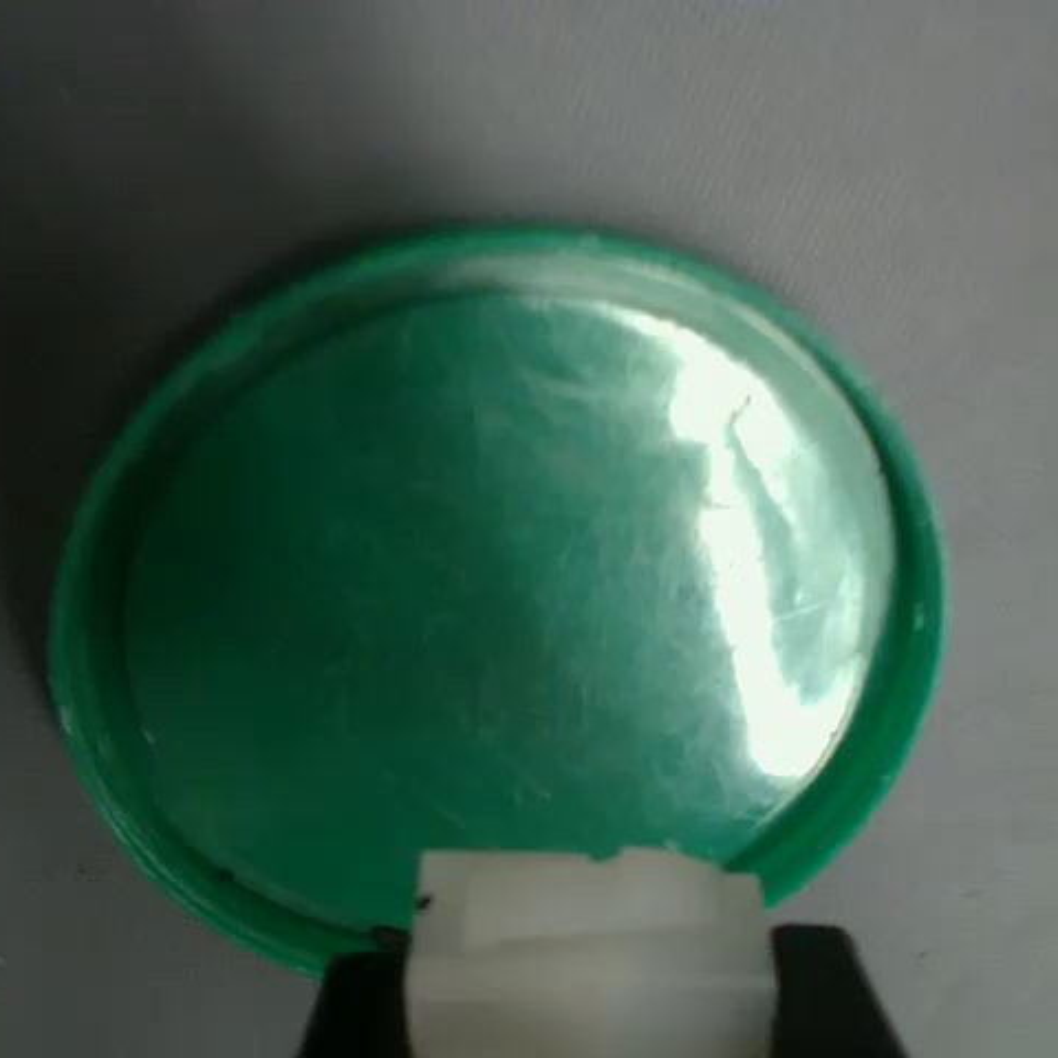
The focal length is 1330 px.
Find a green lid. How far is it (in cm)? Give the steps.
Location: (514, 538)
Edge pixels: (51, 655), (929, 515)
Span in pixels = √((929 - 51)² + (655 - 515)²) = 889 px
Actual span ≈ 8.8 cm
Distance = focal length · actual span / span in pixels = 1330 · 8.8 / 889 = 13.2 cm
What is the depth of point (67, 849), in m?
0.14
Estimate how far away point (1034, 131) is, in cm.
12.6
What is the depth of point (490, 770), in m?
0.14
